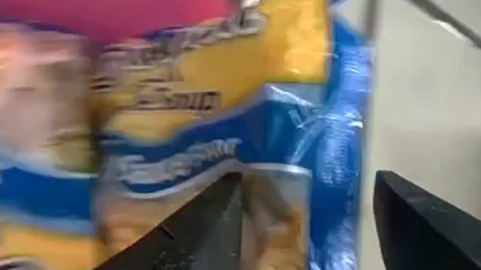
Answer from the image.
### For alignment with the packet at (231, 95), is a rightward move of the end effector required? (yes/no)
No.

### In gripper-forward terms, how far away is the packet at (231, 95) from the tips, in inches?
0.6 in.

